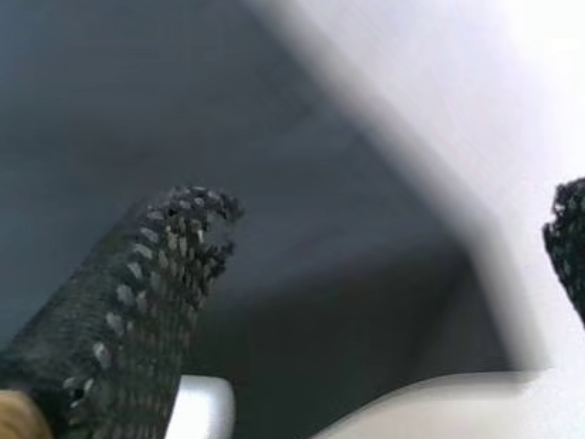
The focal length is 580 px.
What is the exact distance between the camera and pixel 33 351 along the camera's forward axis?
0.064 metres

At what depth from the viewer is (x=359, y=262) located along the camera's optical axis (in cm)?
29.0

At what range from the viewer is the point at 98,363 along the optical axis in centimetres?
6.3

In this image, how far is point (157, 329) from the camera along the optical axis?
0.076 m

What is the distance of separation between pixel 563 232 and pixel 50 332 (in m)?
0.076

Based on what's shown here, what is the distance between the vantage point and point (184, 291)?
8.5 centimetres

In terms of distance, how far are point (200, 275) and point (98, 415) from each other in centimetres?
3.1

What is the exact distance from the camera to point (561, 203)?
92 millimetres

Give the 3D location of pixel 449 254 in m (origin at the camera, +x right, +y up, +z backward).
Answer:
(0.093, -0.020, -0.331)

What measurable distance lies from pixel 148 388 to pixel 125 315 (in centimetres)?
1.0

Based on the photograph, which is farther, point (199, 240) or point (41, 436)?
point (199, 240)

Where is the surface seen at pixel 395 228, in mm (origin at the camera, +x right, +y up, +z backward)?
(59, -5, -322)

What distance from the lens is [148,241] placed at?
0.256 feet

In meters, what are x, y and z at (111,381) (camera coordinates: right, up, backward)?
(-0.019, -0.018, -0.065)

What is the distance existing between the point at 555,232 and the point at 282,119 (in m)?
0.282

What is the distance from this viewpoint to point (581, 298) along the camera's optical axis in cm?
8.7

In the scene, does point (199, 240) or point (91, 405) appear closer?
point (91, 405)

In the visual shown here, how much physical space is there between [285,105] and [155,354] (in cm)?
31.5

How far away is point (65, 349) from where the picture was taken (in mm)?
64

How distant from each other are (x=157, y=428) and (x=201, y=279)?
0.024m
